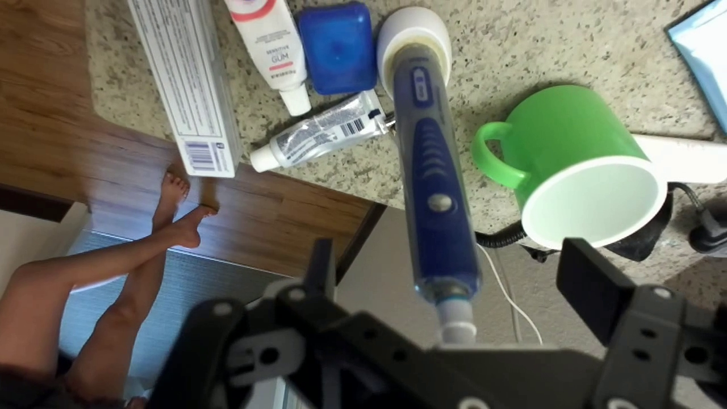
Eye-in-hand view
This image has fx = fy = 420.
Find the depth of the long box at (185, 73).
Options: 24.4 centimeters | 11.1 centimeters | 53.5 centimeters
24.4 centimeters
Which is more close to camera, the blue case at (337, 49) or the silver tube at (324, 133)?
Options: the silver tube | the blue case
the blue case
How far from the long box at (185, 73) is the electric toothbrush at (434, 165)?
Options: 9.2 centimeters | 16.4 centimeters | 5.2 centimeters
16.4 centimeters
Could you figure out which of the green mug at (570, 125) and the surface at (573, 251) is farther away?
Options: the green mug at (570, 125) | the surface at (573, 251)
the green mug at (570, 125)
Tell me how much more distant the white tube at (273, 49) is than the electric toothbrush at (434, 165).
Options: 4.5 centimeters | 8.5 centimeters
8.5 centimeters
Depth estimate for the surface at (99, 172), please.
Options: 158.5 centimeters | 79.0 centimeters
158.5 centimeters
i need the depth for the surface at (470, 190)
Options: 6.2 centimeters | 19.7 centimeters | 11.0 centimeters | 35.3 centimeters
35.3 centimeters
